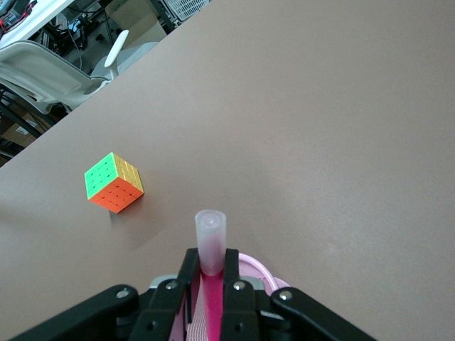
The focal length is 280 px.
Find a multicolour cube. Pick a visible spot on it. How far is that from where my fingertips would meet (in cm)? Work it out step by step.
Where the fingertips would meet: at (212, 277), depth ≈ 16.4 cm
Multicolour cube: at (112, 180), depth ≈ 39.8 cm
Ahead = object depth - fingertip depth = 39.8 - 16.4 = 23.4 cm
Right of the fingertips ≈ -15.9 cm
Down from the fingertips ≈ -5.2 cm
Total distance = sqrt(ahead^2 + right^2 + down^2) = sqrt(23.4^2 + (-15.9)^2 + (-5.2)^2) = 28.8 cm
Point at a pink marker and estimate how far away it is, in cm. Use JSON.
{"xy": [210, 222], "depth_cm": 14.1}
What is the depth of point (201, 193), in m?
0.391
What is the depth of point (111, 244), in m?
0.421
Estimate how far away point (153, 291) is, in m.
0.122
